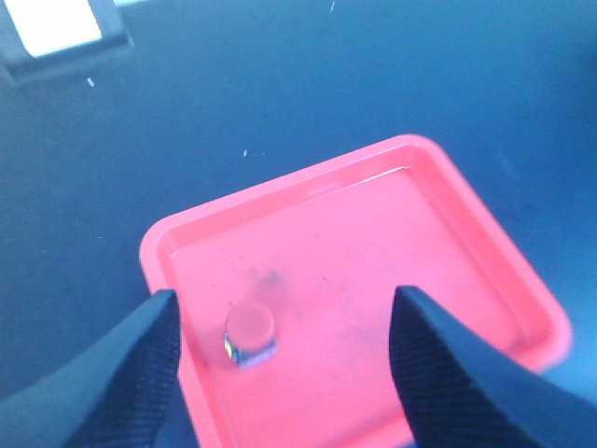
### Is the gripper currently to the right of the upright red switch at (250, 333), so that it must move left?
yes

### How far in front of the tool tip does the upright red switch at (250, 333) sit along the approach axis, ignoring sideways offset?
18.8 centimetres

